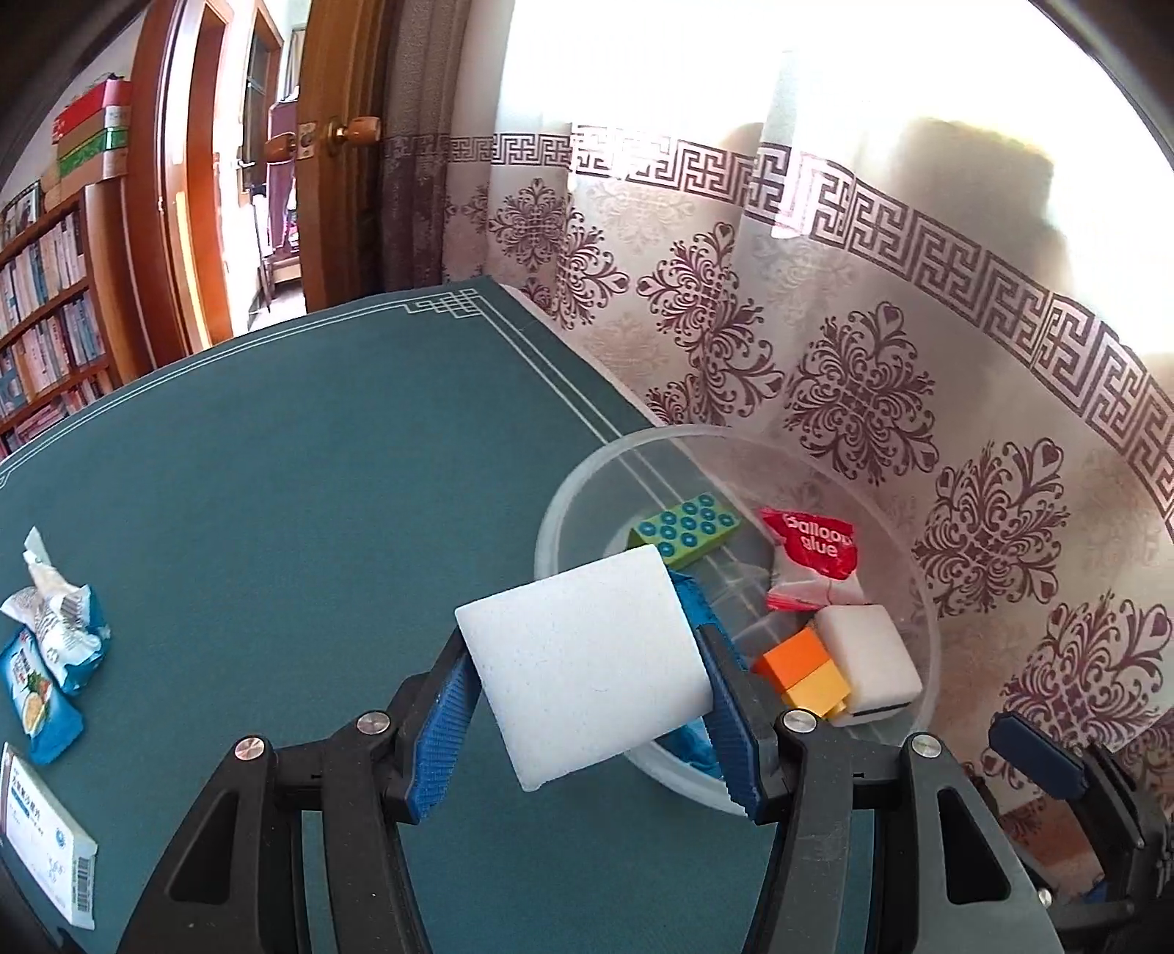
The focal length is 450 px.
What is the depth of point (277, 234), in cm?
173.2
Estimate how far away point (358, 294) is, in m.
0.728
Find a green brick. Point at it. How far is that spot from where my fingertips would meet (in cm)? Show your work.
Where the fingertips would meet: pixel (590, 634), depth ≈ 13.1 cm
Green brick: pixel (698, 525), depth ≈ 24.1 cm
Ahead = object depth - fingertip depth = 24.1 - 13.1 = 11.0 cm
Right of the fingertips ≈ 5.9 cm
Down from the fingertips ≈ -3.0 cm
Straight-line distance = √(ahead² + right² + down²) = √(11.0² + 5.9² + (-3.0)²) = 12.8 cm
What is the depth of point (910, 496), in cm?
25.5
